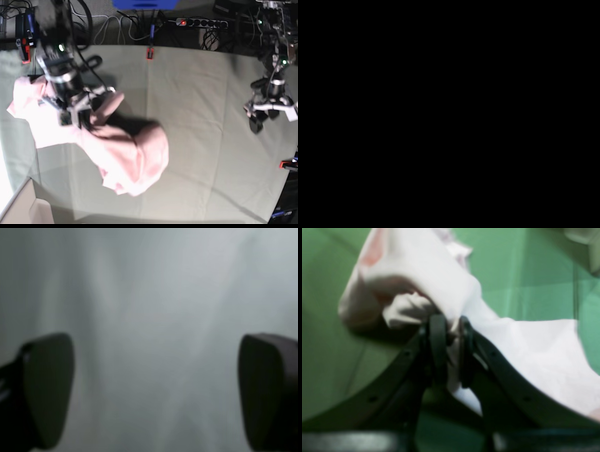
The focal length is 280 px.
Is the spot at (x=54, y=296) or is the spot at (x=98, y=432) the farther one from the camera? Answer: the spot at (x=54, y=296)
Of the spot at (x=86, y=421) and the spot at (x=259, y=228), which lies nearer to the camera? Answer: the spot at (x=86, y=421)
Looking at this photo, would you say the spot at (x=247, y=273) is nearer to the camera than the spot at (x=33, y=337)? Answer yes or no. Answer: no
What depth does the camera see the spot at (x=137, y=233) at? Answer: 34.0cm
